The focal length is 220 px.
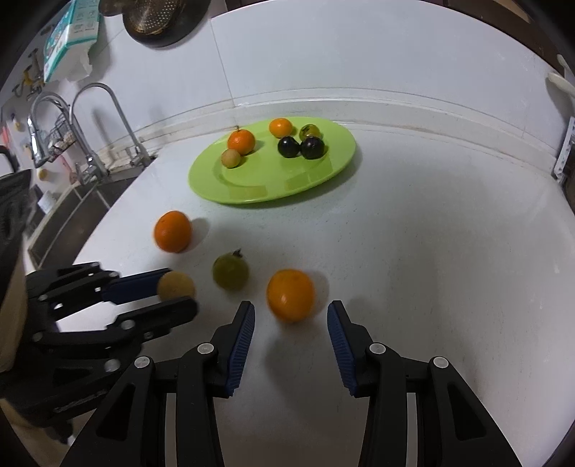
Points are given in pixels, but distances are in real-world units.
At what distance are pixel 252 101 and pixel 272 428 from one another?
45.7 cm

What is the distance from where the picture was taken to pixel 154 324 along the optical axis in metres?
0.098

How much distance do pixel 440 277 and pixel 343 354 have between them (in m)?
0.116

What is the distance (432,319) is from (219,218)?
0.212 meters

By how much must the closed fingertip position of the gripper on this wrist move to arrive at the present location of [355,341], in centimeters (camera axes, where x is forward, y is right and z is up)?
(-5.0, 2.4, -0.1)

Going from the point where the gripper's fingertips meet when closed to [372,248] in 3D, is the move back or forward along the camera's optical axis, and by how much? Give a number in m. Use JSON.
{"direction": "forward", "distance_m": 0.040}

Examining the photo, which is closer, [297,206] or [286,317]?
[286,317]

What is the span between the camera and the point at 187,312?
4.72 inches

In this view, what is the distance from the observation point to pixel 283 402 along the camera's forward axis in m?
0.111

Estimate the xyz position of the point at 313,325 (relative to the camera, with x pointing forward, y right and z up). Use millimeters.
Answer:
(140, 15, -52)

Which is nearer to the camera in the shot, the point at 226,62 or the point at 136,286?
the point at 136,286

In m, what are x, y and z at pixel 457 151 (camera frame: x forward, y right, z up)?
(0.246, 0.257, 0.148)

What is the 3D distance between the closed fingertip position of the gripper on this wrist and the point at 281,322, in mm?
23

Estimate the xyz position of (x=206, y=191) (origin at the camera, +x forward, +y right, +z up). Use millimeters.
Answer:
(226, -93, 61)

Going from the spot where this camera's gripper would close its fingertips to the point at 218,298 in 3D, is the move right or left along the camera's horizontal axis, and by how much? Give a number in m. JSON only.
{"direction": "left", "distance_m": 0.058}

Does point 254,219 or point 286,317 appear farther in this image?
point 254,219

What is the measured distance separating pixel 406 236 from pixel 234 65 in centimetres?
39.0

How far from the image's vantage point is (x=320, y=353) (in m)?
0.128

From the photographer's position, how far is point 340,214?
0.197 meters

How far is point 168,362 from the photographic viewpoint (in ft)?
0.220

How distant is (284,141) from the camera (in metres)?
0.248

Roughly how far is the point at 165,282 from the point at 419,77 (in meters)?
0.420

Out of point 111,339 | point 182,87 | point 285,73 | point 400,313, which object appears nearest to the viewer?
point 111,339

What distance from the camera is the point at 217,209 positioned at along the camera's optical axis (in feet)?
0.755

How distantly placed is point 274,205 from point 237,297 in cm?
10.0

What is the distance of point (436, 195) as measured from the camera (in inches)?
7.64

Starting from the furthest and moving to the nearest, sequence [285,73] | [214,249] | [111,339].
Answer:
1. [285,73]
2. [214,249]
3. [111,339]
